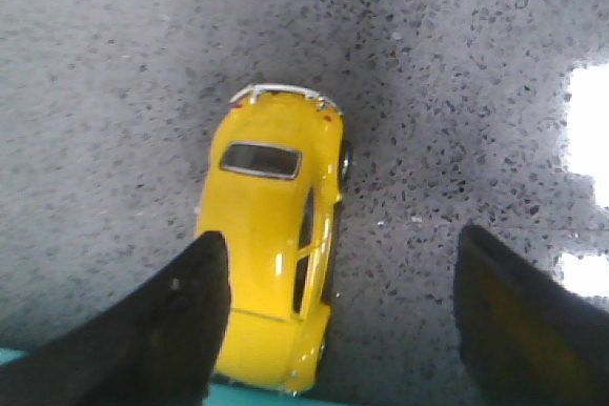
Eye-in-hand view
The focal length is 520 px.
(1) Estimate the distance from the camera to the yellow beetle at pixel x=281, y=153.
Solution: approximately 156 mm
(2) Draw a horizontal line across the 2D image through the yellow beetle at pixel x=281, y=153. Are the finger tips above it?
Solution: no
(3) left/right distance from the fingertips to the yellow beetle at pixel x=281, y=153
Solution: 16 mm left
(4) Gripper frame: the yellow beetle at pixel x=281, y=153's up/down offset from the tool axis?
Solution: 14 mm up
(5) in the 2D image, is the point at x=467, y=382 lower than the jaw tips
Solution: yes
